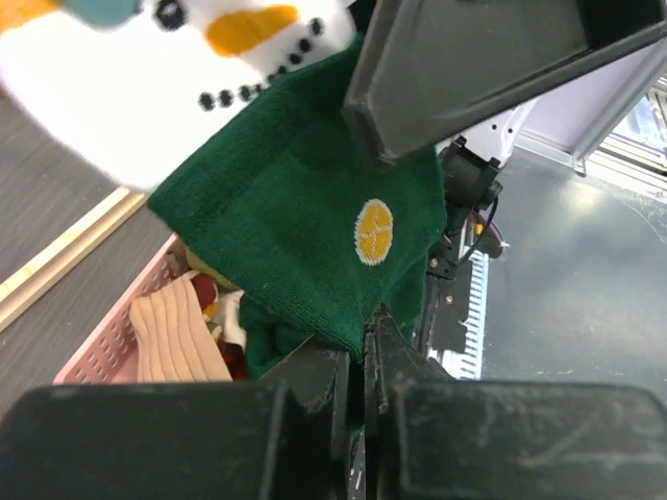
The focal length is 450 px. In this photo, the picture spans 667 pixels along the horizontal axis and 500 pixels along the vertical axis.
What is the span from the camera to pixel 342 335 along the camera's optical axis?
0.103 metres

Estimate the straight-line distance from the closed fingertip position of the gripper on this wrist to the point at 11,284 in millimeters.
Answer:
419

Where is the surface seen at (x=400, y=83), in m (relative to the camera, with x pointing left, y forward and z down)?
(-0.011, 0.071, -0.026)

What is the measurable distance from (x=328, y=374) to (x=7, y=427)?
0.182 feet

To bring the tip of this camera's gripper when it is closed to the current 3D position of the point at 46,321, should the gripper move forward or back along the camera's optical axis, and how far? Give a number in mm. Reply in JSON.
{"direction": "forward", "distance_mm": 314}

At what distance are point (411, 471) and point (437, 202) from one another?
0.401 feet

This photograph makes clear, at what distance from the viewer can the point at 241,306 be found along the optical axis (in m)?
0.422

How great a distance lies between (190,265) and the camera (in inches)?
16.64

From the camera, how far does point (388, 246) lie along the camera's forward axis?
0.418 feet

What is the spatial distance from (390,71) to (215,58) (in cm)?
4.0

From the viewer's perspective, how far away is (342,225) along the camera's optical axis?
114 mm

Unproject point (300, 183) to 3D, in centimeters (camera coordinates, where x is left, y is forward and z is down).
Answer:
(0.7, 10.6, -1.5)

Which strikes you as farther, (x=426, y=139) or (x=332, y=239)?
(x=332, y=239)

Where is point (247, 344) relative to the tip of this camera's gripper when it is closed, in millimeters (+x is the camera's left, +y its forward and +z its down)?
(86, 269, 68)

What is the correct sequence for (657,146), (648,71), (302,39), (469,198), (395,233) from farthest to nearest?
(657,146) > (648,71) > (469,198) > (395,233) > (302,39)

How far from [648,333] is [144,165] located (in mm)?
736

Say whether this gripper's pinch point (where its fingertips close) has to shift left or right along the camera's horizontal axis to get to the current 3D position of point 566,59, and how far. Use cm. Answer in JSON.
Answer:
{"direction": "right", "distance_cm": 4.2}

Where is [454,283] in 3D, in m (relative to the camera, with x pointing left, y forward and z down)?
(-0.164, 0.595, 0.046)

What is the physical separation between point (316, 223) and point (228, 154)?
1.03 inches

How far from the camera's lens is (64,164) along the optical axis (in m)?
0.577

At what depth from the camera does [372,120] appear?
0.227ft

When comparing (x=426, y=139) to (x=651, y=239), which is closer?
(x=426, y=139)

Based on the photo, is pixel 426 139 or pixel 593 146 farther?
pixel 593 146

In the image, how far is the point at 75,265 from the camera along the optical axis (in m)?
0.501

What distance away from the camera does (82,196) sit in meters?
0.555

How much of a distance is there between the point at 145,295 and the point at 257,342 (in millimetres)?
113

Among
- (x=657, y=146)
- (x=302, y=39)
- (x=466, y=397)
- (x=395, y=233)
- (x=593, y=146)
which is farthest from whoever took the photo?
(x=657, y=146)
